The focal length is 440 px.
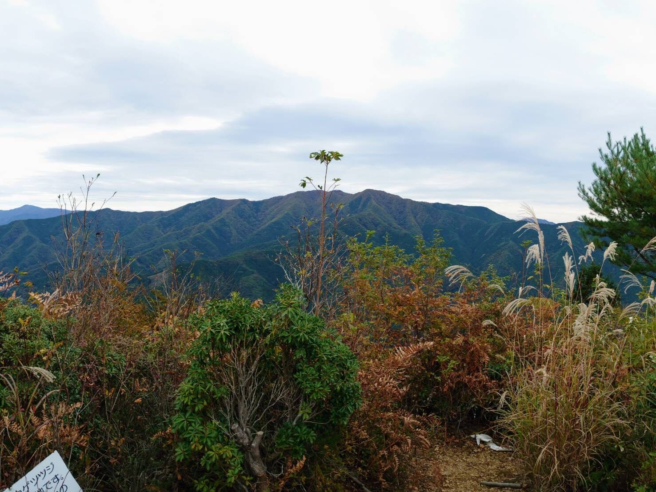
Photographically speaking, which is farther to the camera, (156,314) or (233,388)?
(156,314)

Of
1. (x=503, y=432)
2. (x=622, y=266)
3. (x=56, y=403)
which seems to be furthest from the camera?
(x=622, y=266)

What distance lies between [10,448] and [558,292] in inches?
291

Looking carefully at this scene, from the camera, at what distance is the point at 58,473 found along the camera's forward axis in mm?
2265

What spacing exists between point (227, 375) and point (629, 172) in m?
15.1

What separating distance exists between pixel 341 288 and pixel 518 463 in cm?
336

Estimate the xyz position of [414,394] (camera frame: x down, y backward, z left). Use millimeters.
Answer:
(1727, -5140, -999)

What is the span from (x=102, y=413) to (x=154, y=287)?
4.70 meters

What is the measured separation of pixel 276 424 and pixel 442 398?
2.73 m

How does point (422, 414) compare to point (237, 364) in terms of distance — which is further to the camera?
point (422, 414)

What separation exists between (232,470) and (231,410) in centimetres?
40

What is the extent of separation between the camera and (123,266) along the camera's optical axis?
688 centimetres

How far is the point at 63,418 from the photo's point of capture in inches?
109

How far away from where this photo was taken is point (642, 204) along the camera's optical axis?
1300 centimetres

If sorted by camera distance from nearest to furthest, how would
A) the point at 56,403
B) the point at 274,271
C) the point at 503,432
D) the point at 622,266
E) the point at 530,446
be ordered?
1. the point at 56,403
2. the point at 530,446
3. the point at 503,432
4. the point at 622,266
5. the point at 274,271

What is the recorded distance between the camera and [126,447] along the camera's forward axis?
9.88ft

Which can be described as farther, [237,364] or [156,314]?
[156,314]

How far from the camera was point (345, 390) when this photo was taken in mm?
3127

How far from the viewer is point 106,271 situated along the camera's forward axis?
5687 mm

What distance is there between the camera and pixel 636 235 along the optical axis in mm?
13172

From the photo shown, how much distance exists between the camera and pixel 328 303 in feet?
16.5

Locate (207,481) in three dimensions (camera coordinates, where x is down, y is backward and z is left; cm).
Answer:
(154, -289, 78)

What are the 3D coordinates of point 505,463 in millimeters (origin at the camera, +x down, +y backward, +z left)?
(2185, -4433, -1775)
